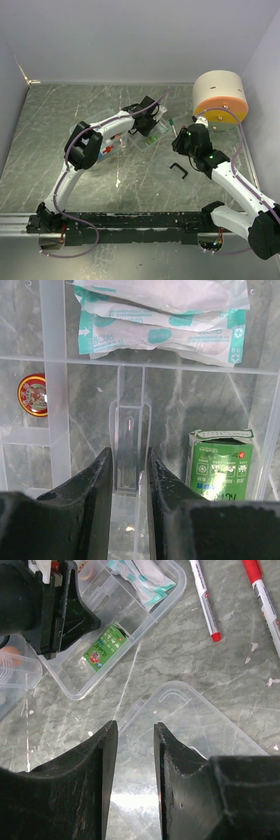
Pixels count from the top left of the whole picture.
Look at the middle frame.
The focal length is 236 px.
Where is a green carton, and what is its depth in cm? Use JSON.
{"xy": [221, 463], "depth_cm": 12.9}
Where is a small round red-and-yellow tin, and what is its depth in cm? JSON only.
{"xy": [32, 395], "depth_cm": 14.1}
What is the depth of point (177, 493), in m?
0.079
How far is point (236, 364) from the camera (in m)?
0.135
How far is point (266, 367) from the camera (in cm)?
13.5
